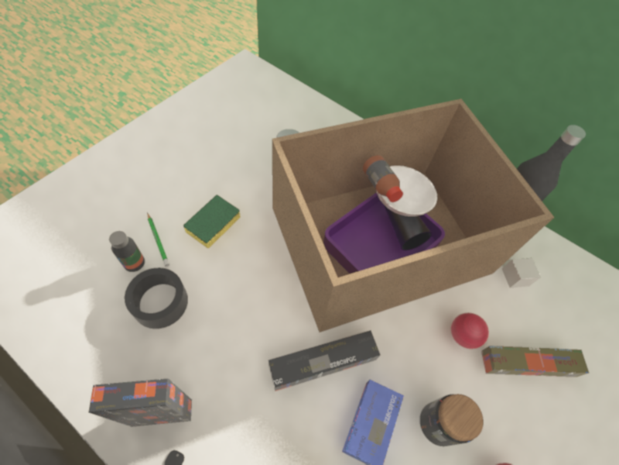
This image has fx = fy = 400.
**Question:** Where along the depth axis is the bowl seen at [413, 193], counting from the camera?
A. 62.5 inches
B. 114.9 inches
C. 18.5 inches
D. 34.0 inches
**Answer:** D

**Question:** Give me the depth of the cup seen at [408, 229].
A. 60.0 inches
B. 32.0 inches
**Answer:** B

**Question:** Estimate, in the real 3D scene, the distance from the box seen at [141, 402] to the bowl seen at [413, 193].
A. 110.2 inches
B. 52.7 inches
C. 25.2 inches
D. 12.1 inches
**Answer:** C

